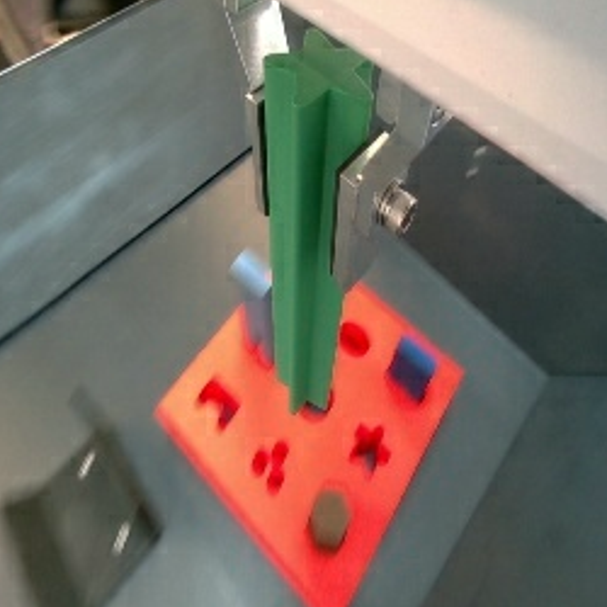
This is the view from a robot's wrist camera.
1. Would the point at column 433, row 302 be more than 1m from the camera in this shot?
no
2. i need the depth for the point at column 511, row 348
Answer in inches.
around 18.8in
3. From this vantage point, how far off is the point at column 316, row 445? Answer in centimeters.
around 37.4cm
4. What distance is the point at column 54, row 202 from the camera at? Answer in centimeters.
around 49.3cm
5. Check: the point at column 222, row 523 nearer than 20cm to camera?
no
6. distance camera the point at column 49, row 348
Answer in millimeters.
around 473mm
